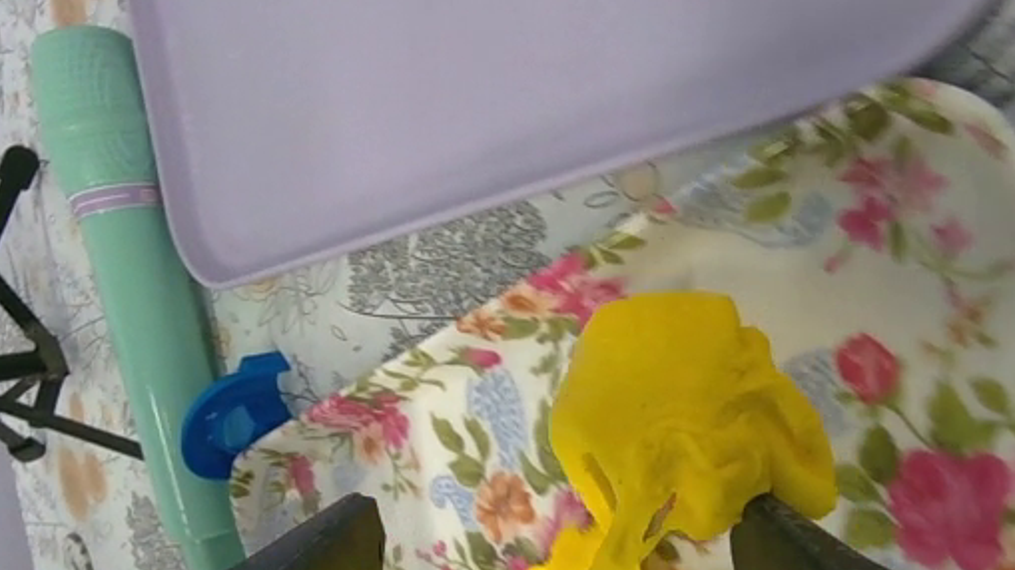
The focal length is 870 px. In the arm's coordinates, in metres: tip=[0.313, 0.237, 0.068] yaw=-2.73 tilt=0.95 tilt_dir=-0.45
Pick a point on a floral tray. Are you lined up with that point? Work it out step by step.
Floral tray: at (872, 228)
Where the gripper would land if lowered vertically: (596, 497)
Error right in the picture ≈ 0.026 m
Error up in the picture ≈ 0.047 m
Picture right, in the arm's axes = (cos(yaw), sin(yaw)) = (cos(-2.73), sin(-2.73)) = (-0.916, -0.400)
Picture up, in the arm's axes = (-sin(yaw), cos(yaw)) = (0.400, -0.916)
Move = error right * picture right + error up * picture up = 0.026 * (-0.916, -0.400) + 0.047 * (0.400, -0.916) = (-0.005, -0.053) m
Target = tip + move = (0.313, 0.237) + (-0.005, -0.053) = (0.308, 0.184) m
Distance to move = sqrt((-0.005)^2 + (-0.053)^2) = 0.053 m
Lined up (within 0.02 m)? 0.053 >= 0.02, so no
